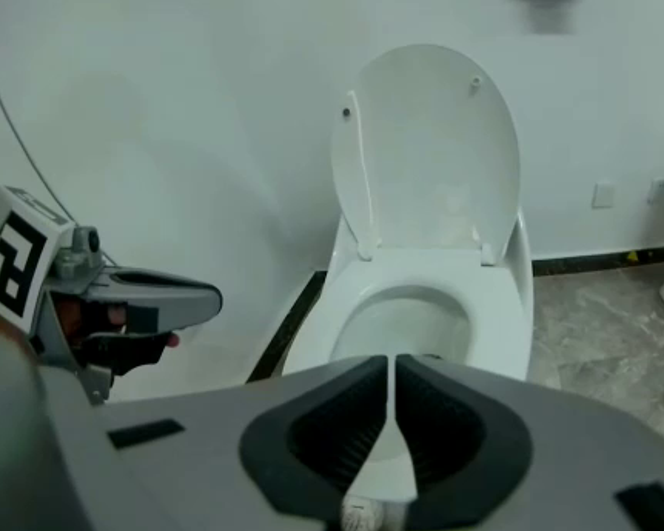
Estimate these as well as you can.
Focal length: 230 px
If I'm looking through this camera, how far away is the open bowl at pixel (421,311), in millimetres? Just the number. 482
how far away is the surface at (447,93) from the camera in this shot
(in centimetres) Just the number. 28.8
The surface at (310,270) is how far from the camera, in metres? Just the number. 1.233
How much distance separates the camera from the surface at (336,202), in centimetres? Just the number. 89.7
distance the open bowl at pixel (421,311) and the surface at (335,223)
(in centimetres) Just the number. 59.3
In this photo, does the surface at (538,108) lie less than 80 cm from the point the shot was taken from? yes
